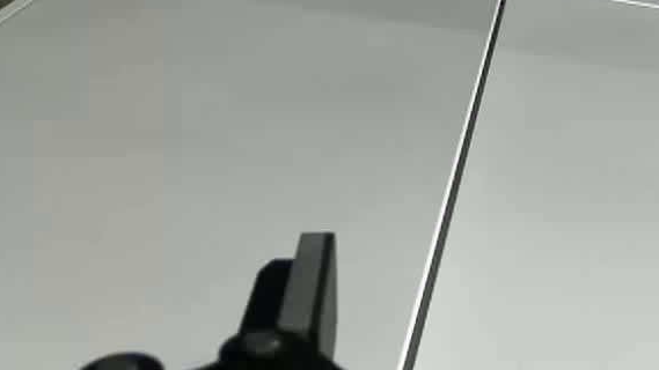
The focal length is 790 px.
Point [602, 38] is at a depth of 114.1 cm.
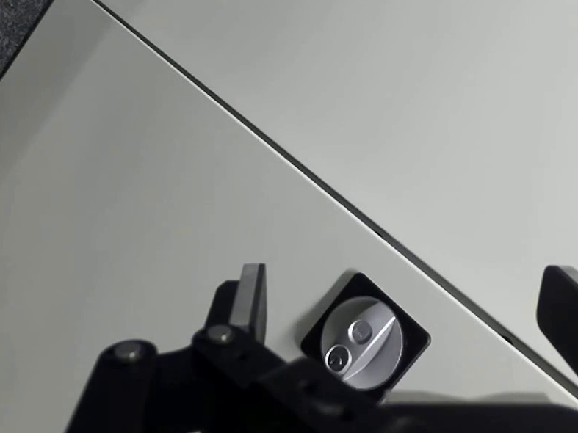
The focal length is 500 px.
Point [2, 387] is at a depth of 68.3 cm.
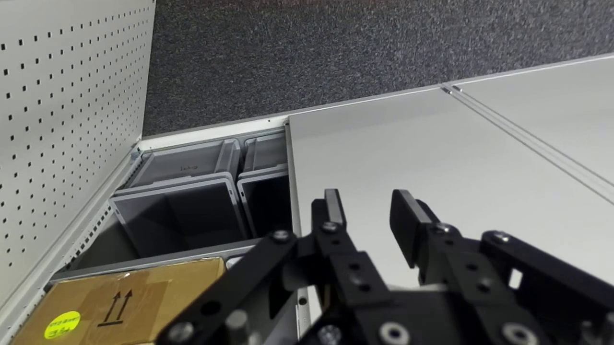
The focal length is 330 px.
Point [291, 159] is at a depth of 103.2 cm.
